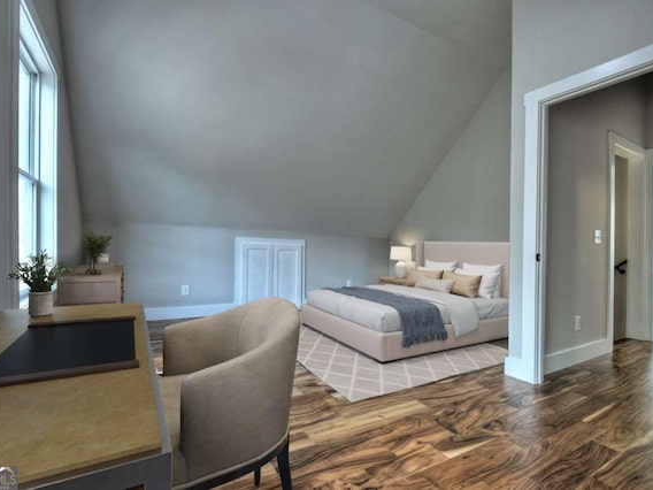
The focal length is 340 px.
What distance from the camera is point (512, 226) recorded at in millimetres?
2857

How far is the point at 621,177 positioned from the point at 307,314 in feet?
12.8

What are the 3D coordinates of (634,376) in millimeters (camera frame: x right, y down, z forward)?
(2460, 1055, 2817)

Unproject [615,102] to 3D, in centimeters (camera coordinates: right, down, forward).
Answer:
(282, -139, 342)

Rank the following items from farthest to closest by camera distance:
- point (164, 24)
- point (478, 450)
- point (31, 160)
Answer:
point (164, 24), point (31, 160), point (478, 450)

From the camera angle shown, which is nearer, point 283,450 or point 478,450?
point 283,450

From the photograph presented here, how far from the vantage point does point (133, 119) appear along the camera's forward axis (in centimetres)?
334

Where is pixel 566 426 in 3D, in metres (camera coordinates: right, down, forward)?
(1.41, 1.07, 2.06)

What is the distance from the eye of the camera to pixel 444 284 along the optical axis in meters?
4.20

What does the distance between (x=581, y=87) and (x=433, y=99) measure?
7.08 ft

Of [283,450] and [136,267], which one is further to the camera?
[136,267]

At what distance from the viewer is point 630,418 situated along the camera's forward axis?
85.2 inches

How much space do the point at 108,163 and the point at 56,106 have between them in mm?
1177

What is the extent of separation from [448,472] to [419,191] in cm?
457

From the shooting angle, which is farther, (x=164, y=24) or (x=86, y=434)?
(x=164, y=24)

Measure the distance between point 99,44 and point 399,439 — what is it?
3677 millimetres

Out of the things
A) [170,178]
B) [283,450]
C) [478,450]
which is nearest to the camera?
[283,450]

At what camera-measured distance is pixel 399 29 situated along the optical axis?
3439mm

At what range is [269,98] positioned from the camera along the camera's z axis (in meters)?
3.54

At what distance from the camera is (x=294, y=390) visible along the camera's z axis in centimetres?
245

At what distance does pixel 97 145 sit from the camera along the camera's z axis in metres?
3.46

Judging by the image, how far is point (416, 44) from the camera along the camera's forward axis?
12.0ft

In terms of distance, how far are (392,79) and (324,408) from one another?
137 inches
